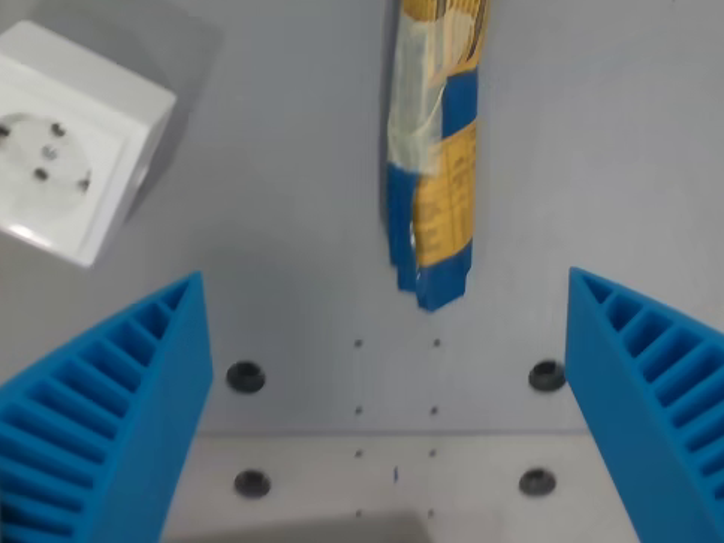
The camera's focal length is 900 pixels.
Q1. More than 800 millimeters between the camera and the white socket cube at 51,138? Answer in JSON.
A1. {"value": false}

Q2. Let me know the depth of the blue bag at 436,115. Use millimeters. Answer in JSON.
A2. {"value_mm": 335}

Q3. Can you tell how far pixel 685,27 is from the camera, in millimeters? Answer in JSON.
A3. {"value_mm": 353}

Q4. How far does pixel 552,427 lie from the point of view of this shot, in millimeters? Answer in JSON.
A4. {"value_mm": 431}

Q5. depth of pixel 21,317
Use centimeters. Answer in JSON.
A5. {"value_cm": 41.1}

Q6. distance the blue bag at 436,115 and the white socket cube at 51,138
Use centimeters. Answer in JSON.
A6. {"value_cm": 14.2}

